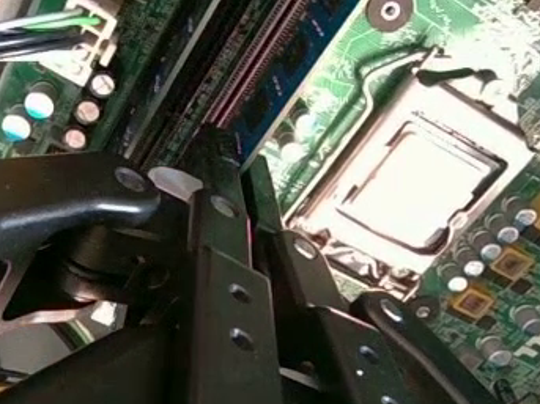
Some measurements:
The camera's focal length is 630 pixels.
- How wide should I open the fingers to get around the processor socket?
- 5.6 cm.
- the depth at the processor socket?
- 17.7 cm.
